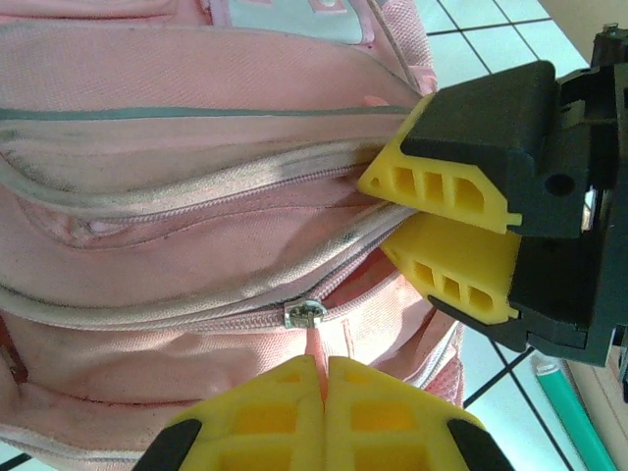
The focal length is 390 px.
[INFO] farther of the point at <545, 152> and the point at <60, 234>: The point at <60, 234>.
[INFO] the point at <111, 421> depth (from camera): 12.5 cm.
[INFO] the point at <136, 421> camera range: 12.5 cm.
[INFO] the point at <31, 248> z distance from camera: 12.4 cm.
